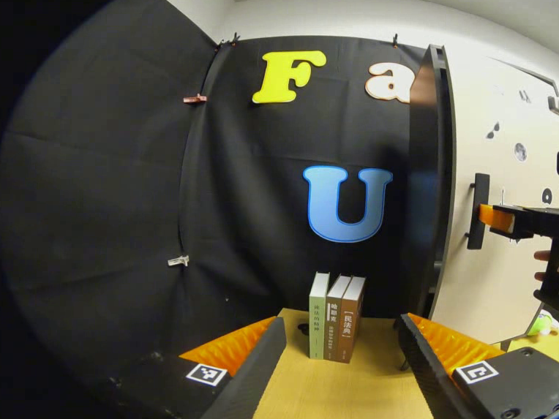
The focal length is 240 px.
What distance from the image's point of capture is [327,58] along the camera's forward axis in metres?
0.797

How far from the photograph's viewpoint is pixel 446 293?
14.54 inches

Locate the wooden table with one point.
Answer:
(341, 404)

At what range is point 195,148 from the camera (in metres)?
0.861

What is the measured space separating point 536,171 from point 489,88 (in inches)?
9.67

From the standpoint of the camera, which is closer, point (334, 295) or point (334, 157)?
point (334, 295)

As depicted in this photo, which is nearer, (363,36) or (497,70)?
(497,70)

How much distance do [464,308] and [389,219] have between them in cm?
50.2

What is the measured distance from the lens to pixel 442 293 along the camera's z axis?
373mm

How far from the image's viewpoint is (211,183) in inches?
34.98

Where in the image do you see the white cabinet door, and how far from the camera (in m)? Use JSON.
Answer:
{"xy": [502, 185], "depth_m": 0.307}

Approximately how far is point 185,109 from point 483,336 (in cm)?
130.0

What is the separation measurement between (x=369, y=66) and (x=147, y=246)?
1.154 meters

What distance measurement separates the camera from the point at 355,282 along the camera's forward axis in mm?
600

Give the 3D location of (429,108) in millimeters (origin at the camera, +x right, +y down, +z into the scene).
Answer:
(334, -278, 418)

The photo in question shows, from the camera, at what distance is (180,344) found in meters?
0.765

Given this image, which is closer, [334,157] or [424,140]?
[424,140]

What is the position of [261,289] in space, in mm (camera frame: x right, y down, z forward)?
(-88, 368, 915)

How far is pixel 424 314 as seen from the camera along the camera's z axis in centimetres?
38.2
